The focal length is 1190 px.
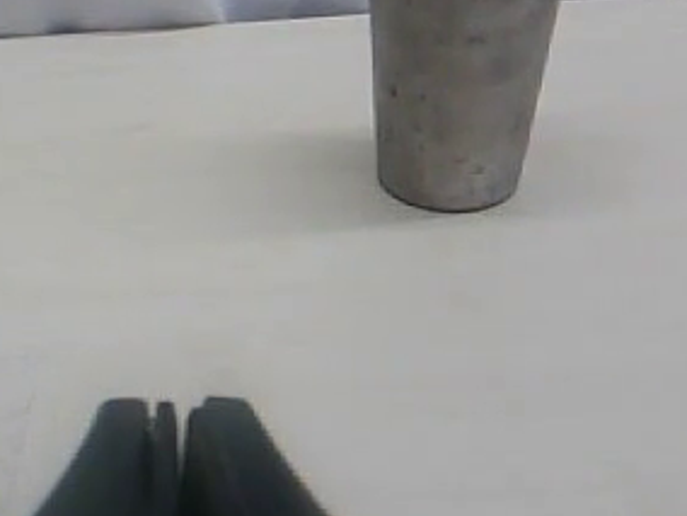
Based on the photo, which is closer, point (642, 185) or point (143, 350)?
point (143, 350)

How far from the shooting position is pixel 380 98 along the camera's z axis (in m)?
0.502

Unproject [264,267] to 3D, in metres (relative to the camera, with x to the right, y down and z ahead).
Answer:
(-0.031, 0.004, 0.474)

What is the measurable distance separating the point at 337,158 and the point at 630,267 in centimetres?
14.1

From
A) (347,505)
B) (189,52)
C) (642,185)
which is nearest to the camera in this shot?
(347,505)

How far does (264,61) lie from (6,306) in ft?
0.789

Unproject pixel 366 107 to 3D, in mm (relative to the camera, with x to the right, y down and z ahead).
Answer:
(11, -74, 590)

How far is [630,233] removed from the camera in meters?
0.498

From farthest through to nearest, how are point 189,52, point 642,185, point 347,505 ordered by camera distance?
1. point 189,52
2. point 642,185
3. point 347,505

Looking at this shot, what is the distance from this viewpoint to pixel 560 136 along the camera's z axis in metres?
0.565

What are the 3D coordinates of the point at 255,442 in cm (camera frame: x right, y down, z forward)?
(-0.8, 1.6, 10.5)

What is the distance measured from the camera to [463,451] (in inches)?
15.36

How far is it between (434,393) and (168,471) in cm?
31.9

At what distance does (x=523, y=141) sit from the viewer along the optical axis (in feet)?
1.661

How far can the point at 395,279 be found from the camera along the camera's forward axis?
1.535ft

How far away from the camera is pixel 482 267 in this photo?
0.477 m

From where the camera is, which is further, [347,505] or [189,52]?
[189,52]

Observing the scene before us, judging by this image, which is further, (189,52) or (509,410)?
(189,52)

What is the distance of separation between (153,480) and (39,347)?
347 mm

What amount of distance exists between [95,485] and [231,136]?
479 millimetres

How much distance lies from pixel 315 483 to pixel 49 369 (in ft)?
0.357

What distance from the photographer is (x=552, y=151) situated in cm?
55.4

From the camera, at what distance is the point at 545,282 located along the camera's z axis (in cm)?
47.0
